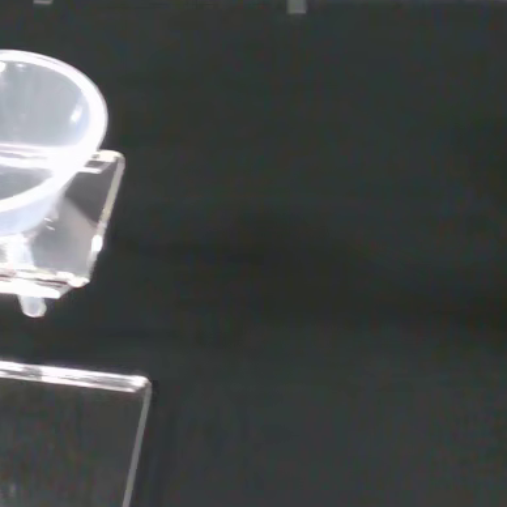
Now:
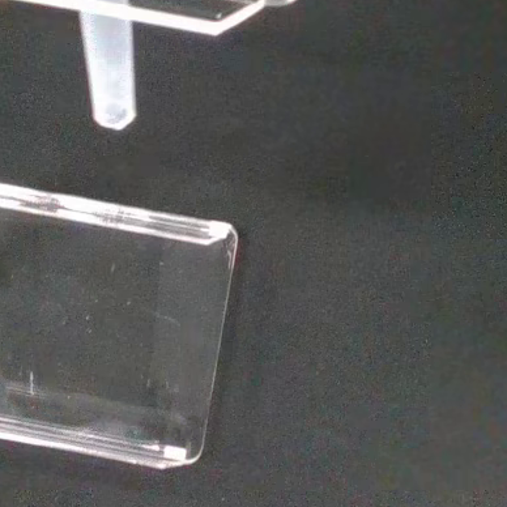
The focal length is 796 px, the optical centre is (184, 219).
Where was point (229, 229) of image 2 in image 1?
[145, 380]
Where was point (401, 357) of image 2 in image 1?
[258, 458]
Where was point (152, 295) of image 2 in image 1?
[93, 428]
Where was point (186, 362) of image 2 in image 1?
[114, 471]
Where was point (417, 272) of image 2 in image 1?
[273, 400]
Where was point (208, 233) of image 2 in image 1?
[132, 383]
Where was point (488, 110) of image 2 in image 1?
[329, 283]
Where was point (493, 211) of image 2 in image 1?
[327, 354]
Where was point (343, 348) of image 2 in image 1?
[219, 455]
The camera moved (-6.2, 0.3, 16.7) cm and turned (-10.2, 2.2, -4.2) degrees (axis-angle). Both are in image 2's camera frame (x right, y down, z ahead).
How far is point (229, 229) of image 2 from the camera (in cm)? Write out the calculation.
Same point in image 1: (145, 380)
Lens distortion: small
With the camera's turn undone = (145, 380) rotated by (10.2, -2.2, 4.2) degrees = (109, 232)
Disparity in x = 109 − 229 = -120 px
Pixels from centre = 109 − 184 = -75 px
Depth = (focal length × move right − pixels from centre × move ahead) / disparity = (796 × (-6.2) − (-75) × 16.7) / (-120) = (-4935.2 − (-1252.5)) / (-120) = -3682.7 / (-120) = 30.7 cm
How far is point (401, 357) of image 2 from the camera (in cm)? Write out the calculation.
Same point in image 1: (258, 458)
Lens distortion: small
With the camera's turn undone = (258, 458) rotated by (10.2, -2.2, 4.2) degrees = (213, 313)
Disparity in x = 213 − 401 = -188 px
Pixels from centre = 213 − 184 = 29 px
Depth = (focal length × move right − pixels from centre × move ahead) / disparity = (796 × (-6.2) − 29 × 16.7) / (-188) = (-4935.2 − 484.3) / (-188) = -5419.5 / (-188) = 28.8 cm
